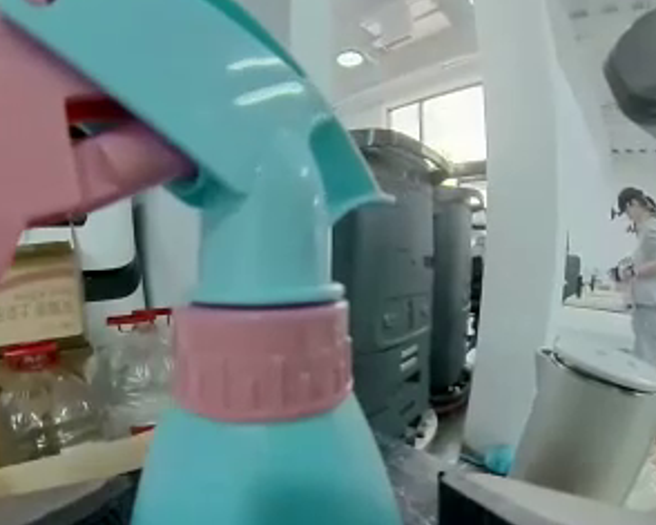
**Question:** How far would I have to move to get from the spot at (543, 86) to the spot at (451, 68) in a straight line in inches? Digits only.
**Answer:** 249.7

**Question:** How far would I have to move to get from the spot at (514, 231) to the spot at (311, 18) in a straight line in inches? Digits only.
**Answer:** 34.8

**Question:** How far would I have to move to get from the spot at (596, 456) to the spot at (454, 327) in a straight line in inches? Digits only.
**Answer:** 47.8

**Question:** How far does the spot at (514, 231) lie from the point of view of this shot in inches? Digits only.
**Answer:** 42.1

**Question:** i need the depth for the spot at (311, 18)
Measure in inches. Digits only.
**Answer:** 22.2

